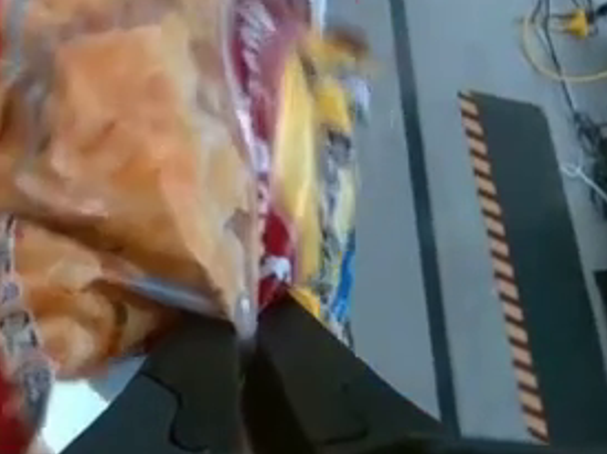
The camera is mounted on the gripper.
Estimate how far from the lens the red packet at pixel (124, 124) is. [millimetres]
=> approximately 94 millimetres
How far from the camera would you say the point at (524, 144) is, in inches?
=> approximately 100.2 inches
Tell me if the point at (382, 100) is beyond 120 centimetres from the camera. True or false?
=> true
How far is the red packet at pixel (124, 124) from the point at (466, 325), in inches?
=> approximately 81.6 inches
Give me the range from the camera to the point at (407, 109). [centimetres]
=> approximately 216.4 centimetres
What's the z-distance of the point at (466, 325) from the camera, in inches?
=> approximately 82.6 inches
